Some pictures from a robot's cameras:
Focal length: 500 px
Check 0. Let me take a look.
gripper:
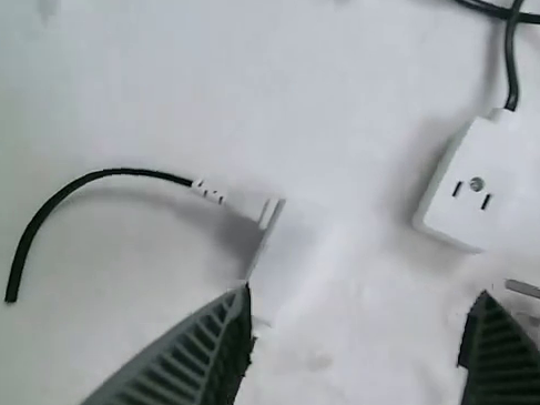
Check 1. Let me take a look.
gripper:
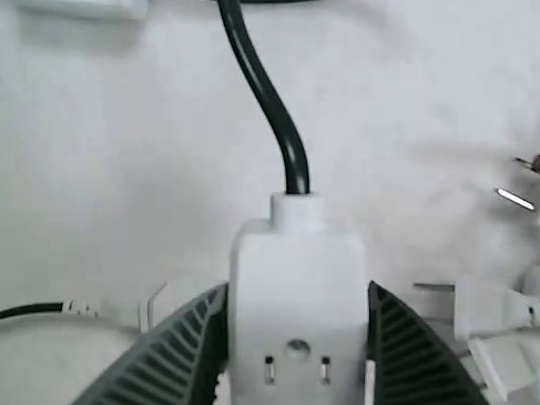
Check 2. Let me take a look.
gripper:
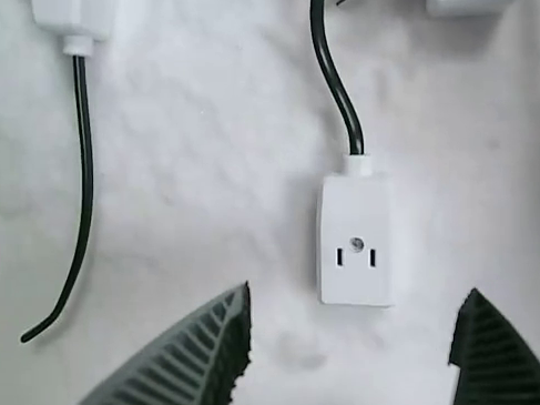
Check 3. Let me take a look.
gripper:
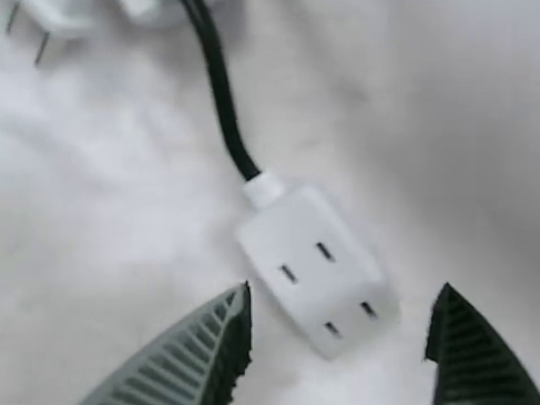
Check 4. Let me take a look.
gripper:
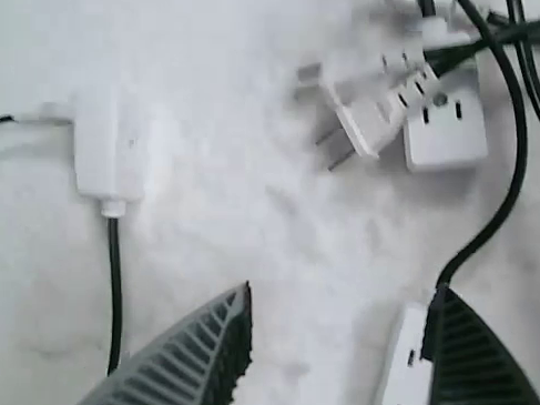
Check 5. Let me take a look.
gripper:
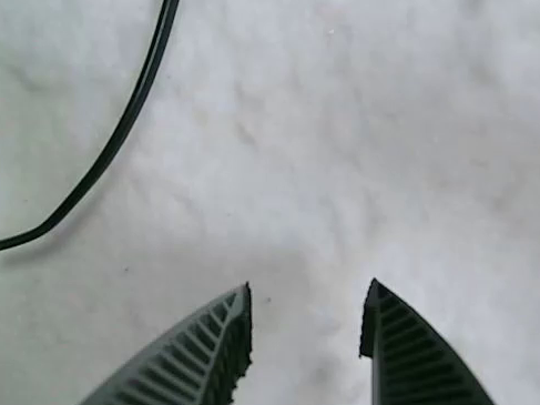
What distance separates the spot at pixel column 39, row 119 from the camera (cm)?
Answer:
15.3
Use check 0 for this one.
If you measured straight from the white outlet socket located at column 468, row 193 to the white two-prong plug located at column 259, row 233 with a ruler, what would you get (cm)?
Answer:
8.2
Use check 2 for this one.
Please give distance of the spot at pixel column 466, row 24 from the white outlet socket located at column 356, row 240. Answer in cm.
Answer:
8.2
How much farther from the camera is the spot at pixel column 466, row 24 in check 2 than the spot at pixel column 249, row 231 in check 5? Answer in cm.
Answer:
2.7
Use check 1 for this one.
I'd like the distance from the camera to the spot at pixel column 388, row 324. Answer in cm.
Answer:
10.9
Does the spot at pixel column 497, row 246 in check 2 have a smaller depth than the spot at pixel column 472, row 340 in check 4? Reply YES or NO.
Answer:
NO
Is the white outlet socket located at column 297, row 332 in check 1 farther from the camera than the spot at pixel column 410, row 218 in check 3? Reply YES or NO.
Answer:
NO
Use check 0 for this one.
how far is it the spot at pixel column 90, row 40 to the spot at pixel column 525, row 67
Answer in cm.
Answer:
17.5
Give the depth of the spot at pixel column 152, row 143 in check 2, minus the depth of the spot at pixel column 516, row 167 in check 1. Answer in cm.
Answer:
2.7
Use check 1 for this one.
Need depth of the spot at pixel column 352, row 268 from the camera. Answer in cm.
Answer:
10.6
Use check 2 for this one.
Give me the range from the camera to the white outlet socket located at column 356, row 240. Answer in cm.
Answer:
18.2
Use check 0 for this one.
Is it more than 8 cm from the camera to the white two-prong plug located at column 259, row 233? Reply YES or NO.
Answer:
YES
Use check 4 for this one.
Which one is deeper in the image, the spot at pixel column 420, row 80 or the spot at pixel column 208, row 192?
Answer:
spot at pixel column 208, row 192
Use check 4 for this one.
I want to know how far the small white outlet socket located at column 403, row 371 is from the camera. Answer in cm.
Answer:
19.6
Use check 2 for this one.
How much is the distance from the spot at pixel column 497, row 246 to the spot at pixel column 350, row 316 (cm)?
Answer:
6.1
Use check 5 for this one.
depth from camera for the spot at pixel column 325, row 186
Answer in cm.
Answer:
13.9
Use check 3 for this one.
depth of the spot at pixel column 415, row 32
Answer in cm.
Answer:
13.0
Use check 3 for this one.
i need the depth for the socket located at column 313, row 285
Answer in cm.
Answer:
14.7
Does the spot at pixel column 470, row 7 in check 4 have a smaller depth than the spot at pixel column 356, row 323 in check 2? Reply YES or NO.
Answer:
YES
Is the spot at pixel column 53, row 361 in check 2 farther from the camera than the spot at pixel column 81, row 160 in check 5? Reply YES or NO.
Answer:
YES
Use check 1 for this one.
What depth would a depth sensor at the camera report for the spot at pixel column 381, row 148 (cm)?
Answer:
16.7
